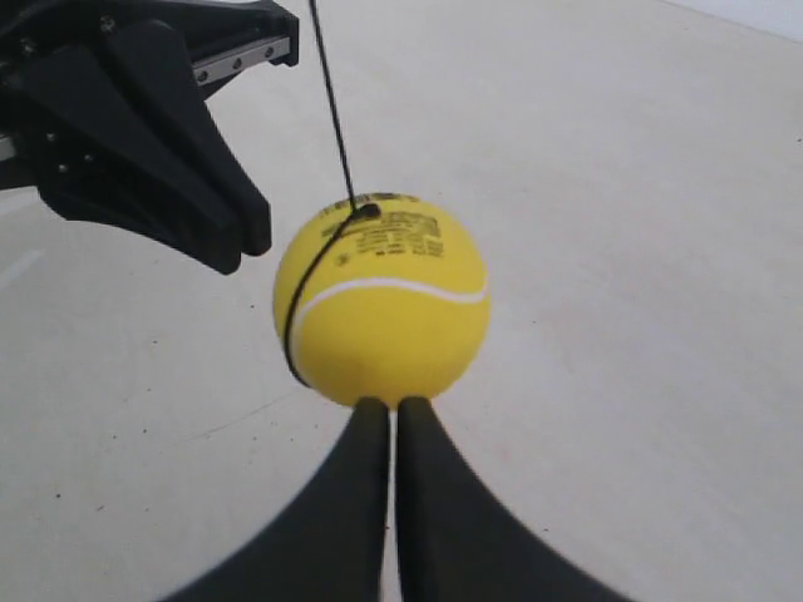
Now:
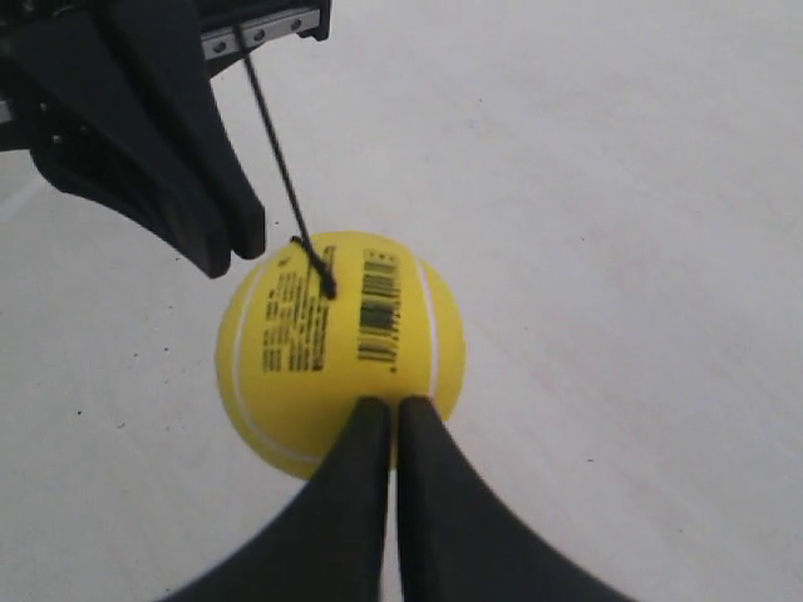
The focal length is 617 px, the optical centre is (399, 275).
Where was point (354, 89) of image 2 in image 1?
[329, 186]
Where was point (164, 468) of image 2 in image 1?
[152, 556]
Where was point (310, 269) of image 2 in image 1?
moved
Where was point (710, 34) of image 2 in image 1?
[645, 142]
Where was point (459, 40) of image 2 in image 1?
[425, 143]
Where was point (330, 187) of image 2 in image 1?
hidden
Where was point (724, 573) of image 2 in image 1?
out of view
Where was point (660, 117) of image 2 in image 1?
[605, 216]
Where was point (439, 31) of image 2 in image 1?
[406, 134]
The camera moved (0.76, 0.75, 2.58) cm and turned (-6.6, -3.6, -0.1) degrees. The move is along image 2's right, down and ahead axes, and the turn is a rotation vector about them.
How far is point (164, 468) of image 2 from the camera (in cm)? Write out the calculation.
Same point in image 1: (152, 556)
Lens distortion: small
Without the rotation = (152, 556) rotated by (6.6, 3.6, 0.1) degrees = (205, 469)
Shift in x = 205 − 164 = 41 px
Pixels from centre = 205 − 399 = -194 px
Depth = (focal length × move right − pixels from centre × move ahead) ÷ shift = (617 × 0.76 − (-194) × 2.58) ÷ 41 = (468.92 − (-500.52)) ÷ 41 = 969.44 ÷ 41 = 23.6 cm
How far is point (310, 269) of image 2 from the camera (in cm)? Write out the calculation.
Same point in image 1: it moved, so can't triangulate
Depth ≈ 12.5 cm
